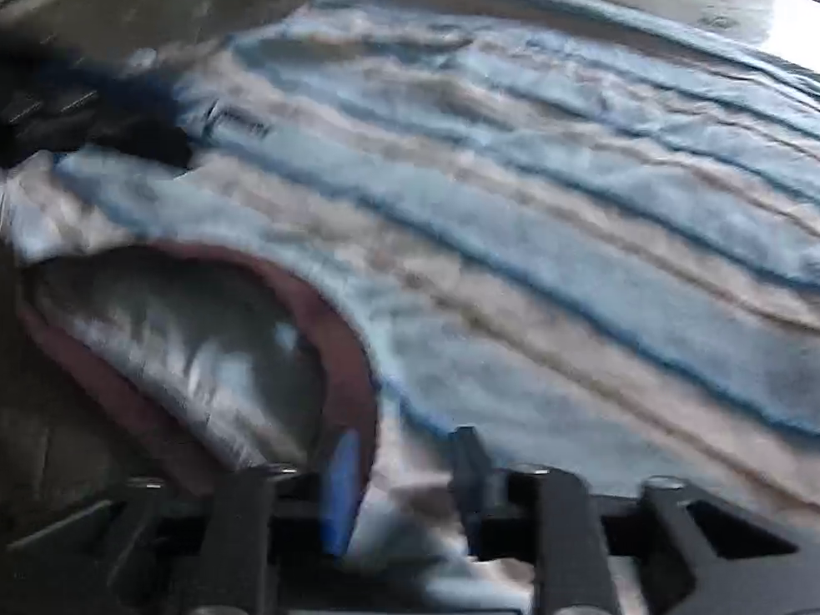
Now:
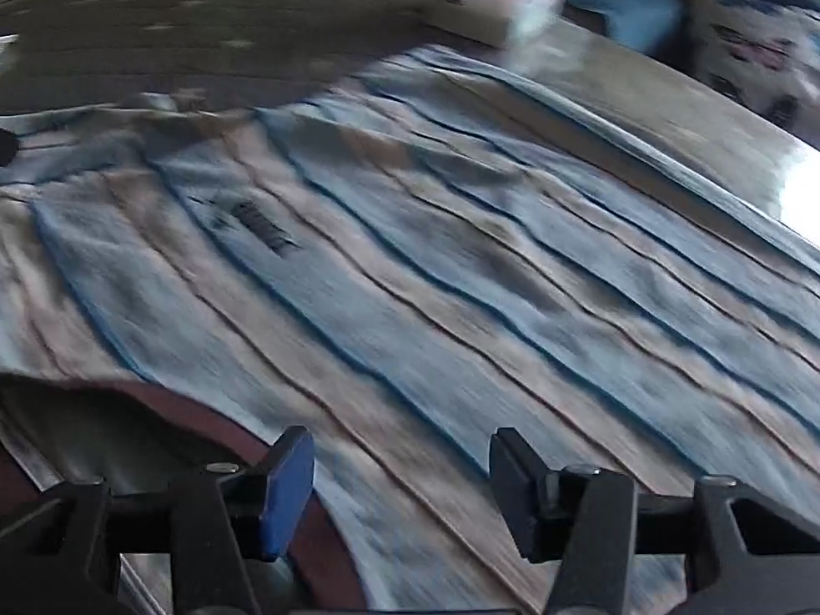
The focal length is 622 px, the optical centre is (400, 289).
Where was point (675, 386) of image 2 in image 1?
[627, 165]
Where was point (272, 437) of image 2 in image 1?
[272, 254]
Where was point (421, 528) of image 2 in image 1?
[407, 294]
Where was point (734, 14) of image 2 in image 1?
out of view
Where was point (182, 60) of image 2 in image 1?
[157, 30]
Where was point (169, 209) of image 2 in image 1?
hidden
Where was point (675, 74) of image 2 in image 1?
out of view
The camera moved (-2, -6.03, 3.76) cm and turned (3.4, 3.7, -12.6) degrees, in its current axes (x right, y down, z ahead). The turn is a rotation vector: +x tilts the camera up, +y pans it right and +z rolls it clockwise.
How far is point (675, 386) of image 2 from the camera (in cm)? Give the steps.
In image 1: (627, 165)
Lens distortion: too large to triangulate
Depth ≈ 24.3 cm
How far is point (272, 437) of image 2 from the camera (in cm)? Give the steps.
In image 1: (272, 254)
Lens distortion: small
Without the rotation = (272, 254) rotated by (-3.4, -3.7, 12.6) degrees = (237, 259)
Shift in y = 259 − 437 = -178 px
Pixels from centre = 259 − 289 = -30 px
Depth = (focal length × move down − pixels from centre × move ahead) ÷ shift = (622 × (-6.03) − (-30) × 3.76) ÷ (-178) = (-3750.66 − (-112.8)) ÷ (-178) = -3637.86 ÷ (-178) = 20.4 cm
